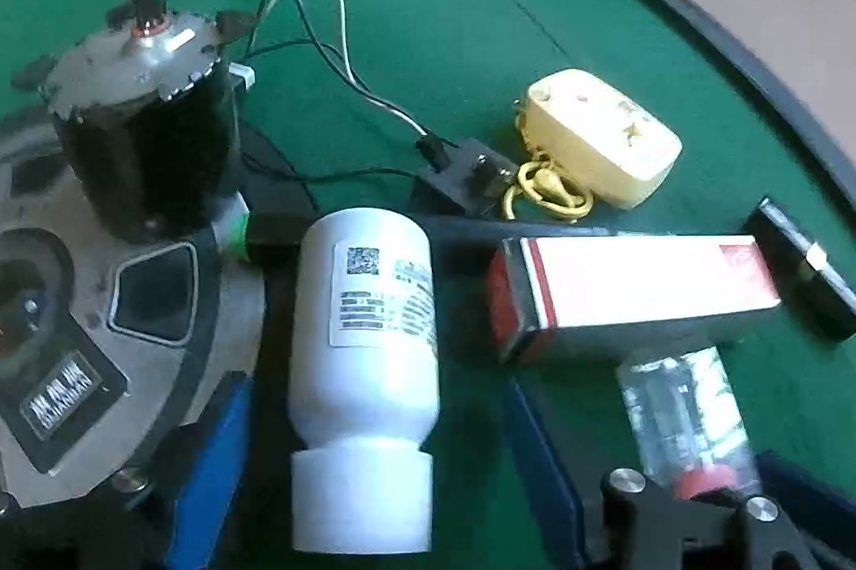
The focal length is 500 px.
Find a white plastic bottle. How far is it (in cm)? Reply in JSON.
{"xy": [362, 387], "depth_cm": 9.8}
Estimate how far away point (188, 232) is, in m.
0.15
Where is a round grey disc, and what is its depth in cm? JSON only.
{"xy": [163, 365], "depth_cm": 12.9}
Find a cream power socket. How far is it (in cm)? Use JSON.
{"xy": [599, 135], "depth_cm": 16.6}
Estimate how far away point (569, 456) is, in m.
0.07
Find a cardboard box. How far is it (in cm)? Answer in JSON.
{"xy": [617, 299], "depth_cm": 12.0}
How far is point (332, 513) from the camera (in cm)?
8.9
